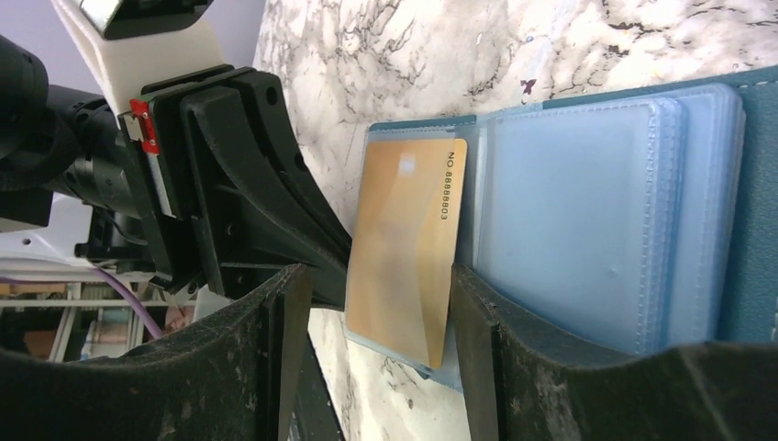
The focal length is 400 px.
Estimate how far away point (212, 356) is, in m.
0.07
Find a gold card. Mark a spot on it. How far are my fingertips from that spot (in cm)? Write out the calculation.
Where the fingertips would meet: at (377, 273), depth ≈ 14.9 cm
Gold card: at (404, 245), depth ≈ 15.6 cm
Forward = object depth − fingertip depth = 15.6 − 14.9 = 0.7 cm
Right of the fingertips ≈ 1.0 cm
Down from the fingertips ≈ -1.0 cm
Distance = √(forward² + right² + down²) = √(0.7² + 1.0² + (-1.0)²) = 1.6 cm
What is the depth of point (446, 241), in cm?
14.3
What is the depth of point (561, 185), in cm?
11.2
